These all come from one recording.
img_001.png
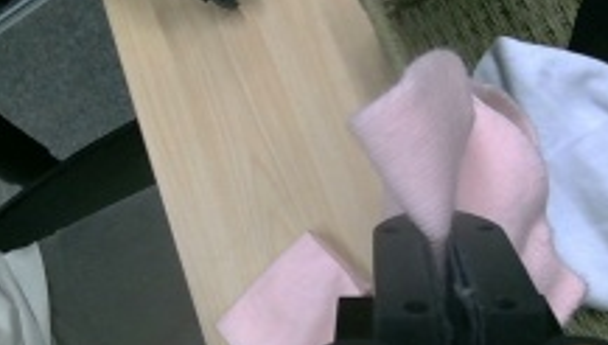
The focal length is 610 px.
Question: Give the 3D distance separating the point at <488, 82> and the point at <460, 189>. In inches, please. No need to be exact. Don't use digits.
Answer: Nine inches.

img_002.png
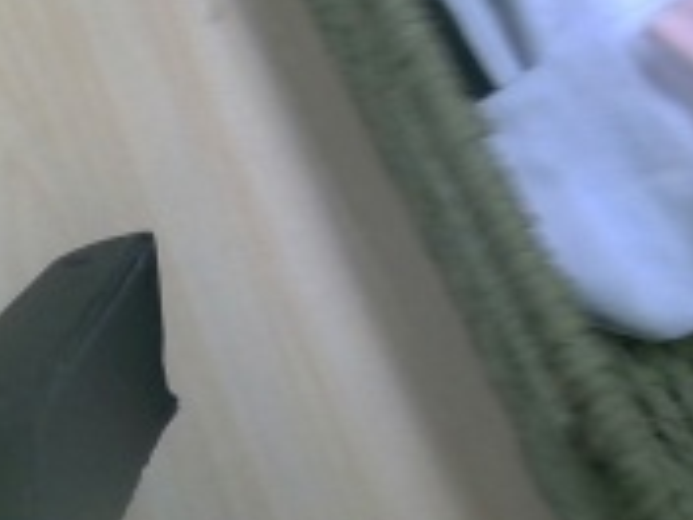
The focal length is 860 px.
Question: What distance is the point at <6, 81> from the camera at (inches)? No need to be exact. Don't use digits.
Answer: Eleven inches.

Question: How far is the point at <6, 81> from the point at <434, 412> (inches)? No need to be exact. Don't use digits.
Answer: Seven inches.

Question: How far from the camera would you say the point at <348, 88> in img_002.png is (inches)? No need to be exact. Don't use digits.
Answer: Ten inches.

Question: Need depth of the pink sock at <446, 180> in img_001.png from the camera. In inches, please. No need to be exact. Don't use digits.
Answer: Five inches.

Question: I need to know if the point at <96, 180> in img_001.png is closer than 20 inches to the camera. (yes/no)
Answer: No.

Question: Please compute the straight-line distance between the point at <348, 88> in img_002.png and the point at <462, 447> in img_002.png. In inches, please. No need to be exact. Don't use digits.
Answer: Four inches.

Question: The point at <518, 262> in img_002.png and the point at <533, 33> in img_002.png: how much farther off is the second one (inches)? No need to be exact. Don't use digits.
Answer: Four inches.

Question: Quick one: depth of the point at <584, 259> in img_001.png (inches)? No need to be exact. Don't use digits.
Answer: Eleven inches.

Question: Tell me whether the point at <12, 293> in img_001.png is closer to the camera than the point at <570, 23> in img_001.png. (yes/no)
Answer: No.

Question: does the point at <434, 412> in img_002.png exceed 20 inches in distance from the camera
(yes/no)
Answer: No.

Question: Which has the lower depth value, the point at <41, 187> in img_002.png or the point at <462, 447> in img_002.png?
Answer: The point at <462, 447> in img_002.png.

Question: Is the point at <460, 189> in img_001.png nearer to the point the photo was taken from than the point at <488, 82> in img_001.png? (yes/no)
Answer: Yes.

